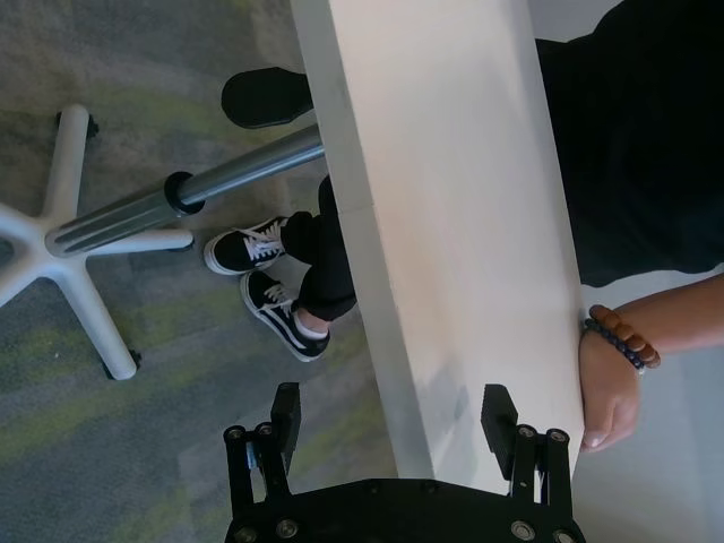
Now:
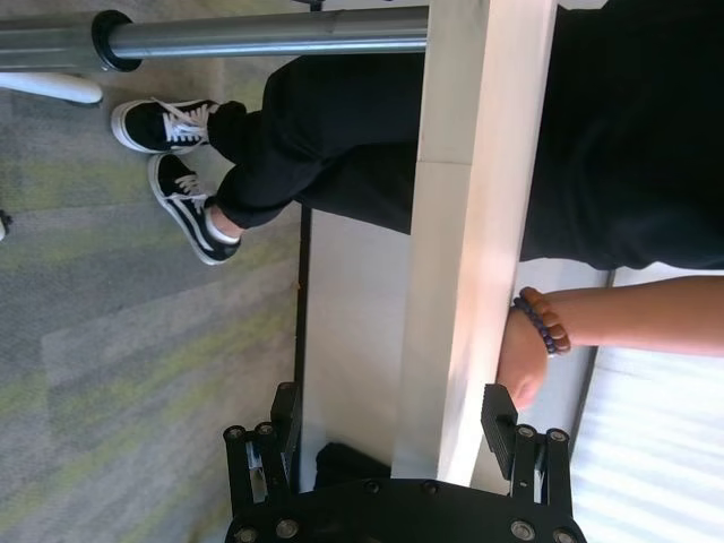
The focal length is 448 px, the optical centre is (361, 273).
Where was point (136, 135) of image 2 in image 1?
[225, 262]
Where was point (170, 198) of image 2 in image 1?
[262, 309]
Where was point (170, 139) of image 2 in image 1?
[253, 258]
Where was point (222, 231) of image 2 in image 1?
[311, 328]
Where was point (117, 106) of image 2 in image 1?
[206, 243]
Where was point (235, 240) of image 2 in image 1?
[325, 334]
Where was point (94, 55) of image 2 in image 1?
[170, 209]
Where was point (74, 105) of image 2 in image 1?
[174, 252]
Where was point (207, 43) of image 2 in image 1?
[244, 174]
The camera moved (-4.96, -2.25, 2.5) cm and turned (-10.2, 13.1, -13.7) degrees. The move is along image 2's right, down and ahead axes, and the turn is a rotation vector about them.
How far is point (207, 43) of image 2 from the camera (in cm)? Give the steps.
Match in image 1: (244, 174)
Lens distortion: small
Without the rotation = (244, 174) rotated by (10.2, -13.1, 13.7) degrees = (157, 30)
Shift in x = 157 - 207 = -50 px
Pixels from centre = 157 - 361 = -204 px
Depth = (focal length · move right - pixels from centre · move ahead) / shift = (448 · (-4.96) - (-204) · 2.5) / (-50) = (-2222.08 - (-510)) / (-50) = -1712.08 / (-50) = 34.2 cm
